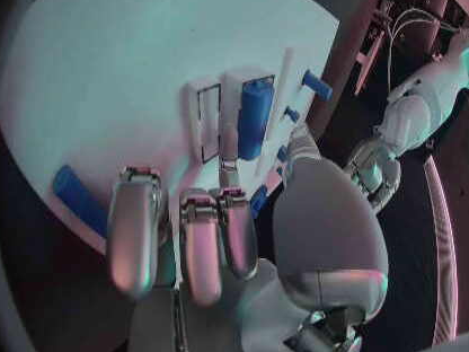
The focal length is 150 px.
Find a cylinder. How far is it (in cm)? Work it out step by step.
Location: (255, 114)
Endpoints: (238, 115), (267, 119)
Span in pixels = √((267 − 238)² + (119 − 115)²) = 29 px
Actual span ≈ 2.4 cm
Distance from the camera = focal length × actual span / span in pixels = 150 × 2.4 / 29 = 12.4 cm
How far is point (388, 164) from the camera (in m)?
0.220
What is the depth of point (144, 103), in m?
0.070
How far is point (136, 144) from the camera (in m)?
0.077
